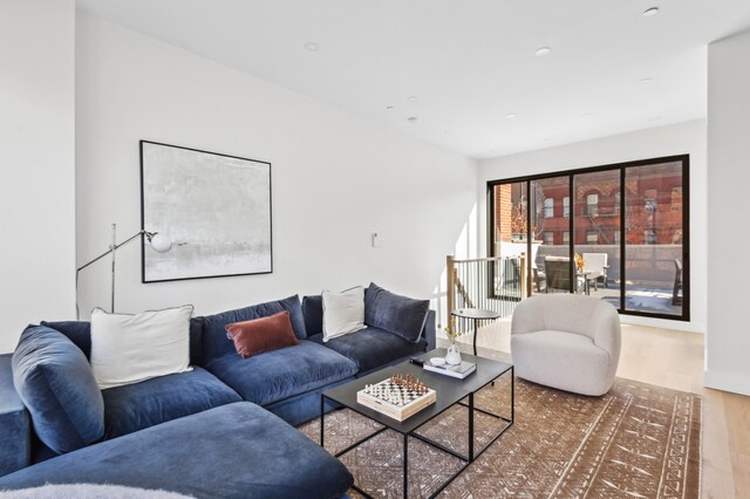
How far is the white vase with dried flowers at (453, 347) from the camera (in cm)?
248.2
